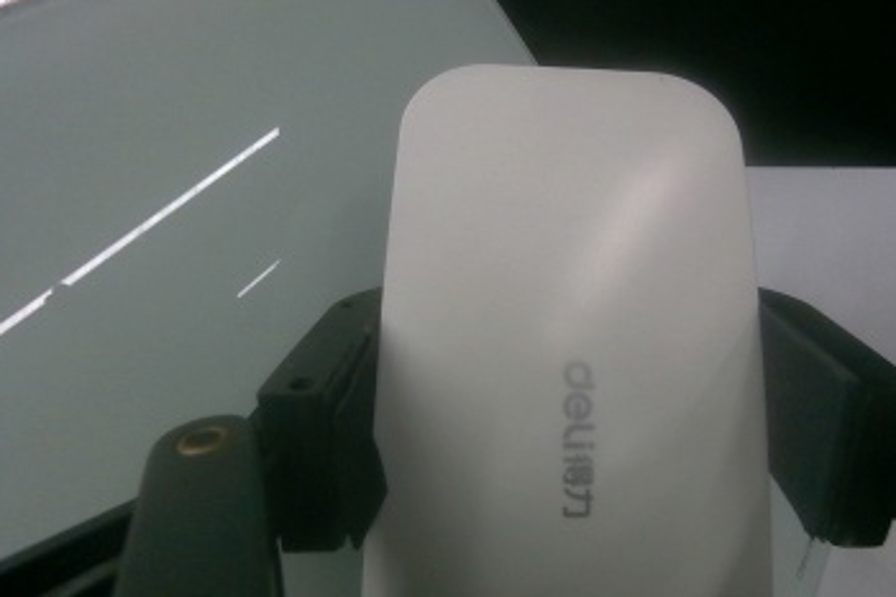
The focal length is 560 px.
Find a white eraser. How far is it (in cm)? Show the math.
Location: (572, 418)
Endpoints: (382, 331), (756, 331)
Size in pixels = 756 − 382 = 374 px
Actual size ≈ 5.9 cm
Distance = focal length × actual size / size in pixels = 560 × 5.9 / 374 = 8.8 cm
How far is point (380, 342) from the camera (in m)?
0.086
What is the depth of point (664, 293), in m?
0.086
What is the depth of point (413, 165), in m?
0.092
